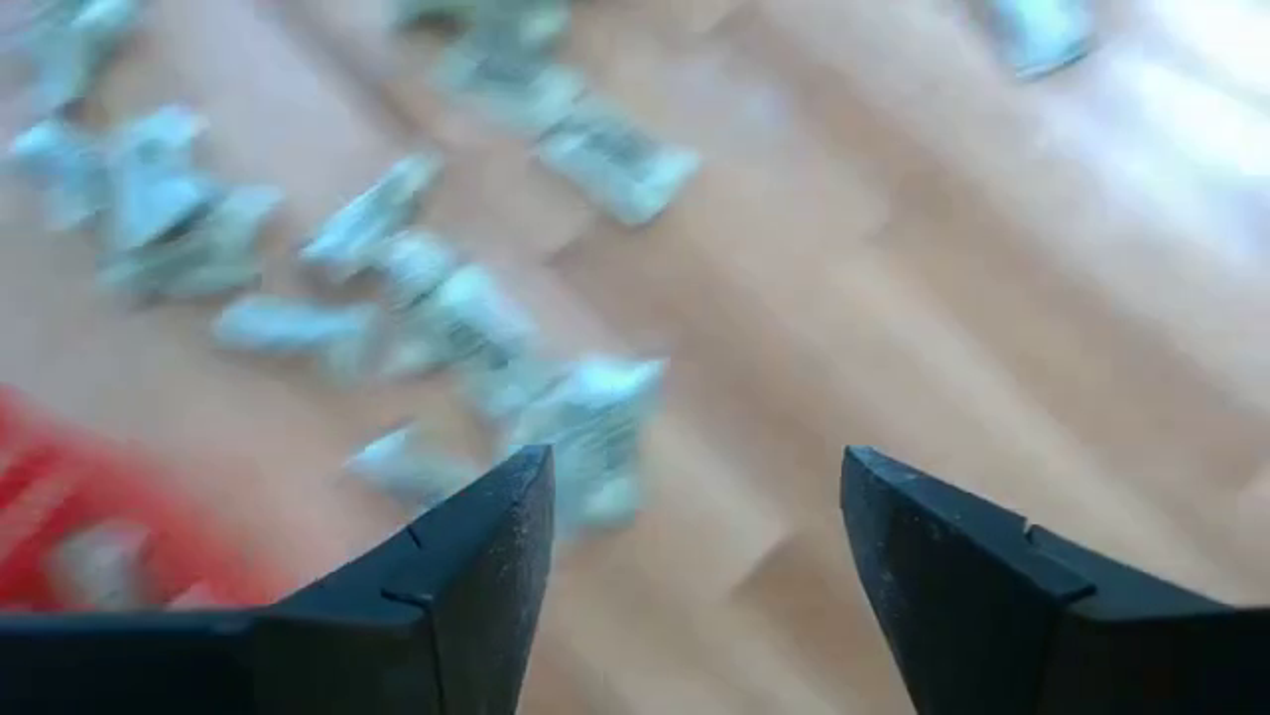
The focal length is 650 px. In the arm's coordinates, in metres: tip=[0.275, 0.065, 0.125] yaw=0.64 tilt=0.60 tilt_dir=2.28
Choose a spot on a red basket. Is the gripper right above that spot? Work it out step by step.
Red basket: at (76, 479)
Going straight down, the gripper lands at: (692, 496)
Error right in the picture ~ -0.225 m
Error up in the picture ~ 0.004 m
Picture right, in the arm's axes = (cos(yaw), sin(yaw)) = (cos(0.64), sin(0.64)) = (0.802, 0.597)
Picture up, in the arm's axes = (-sin(yaw), cos(yaw)) = (-0.597, 0.802)
Move = error right * picture right + error up * picture up = -0.225 * (0.802, 0.597) + 0.004 * (-0.597, 0.802) = (-0.183, -0.131) m
New position = tip + move = (0.275, 0.065) + (-0.183, -0.131) = (0.092, -0.066) m
Distance to move = sqrt((-0.183)**2 + (-0.131)**2) = 0.225 m
Lined up (within 0.02 m)? 0.225 >= 0.02, so no
